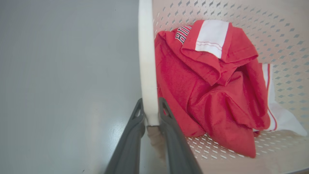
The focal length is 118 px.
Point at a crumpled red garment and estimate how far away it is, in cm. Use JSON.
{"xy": [210, 82], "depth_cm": 16.7}
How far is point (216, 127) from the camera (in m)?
0.155
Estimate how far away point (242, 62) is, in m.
0.168
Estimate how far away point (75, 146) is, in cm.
19.1
